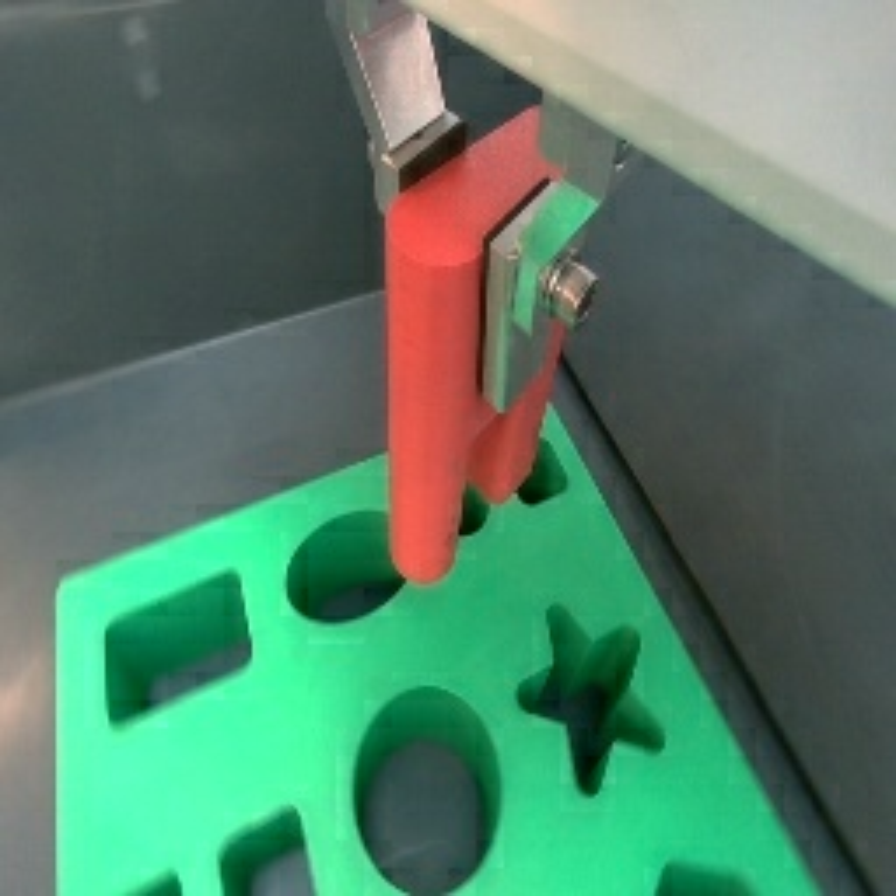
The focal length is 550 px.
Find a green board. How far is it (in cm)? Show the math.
Position in the image: (547, 603)
Edge pixels: (61, 656), (687, 656)
Span in the image = 687 − 61 = 626 px
Physical span ≈ 24.7 cm
Depth = focal length × physical span / span in the image = 550 × 24.7 / 626 = 21.7 cm
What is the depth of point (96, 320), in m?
0.327
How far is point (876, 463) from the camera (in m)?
0.242
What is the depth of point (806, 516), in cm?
25.7
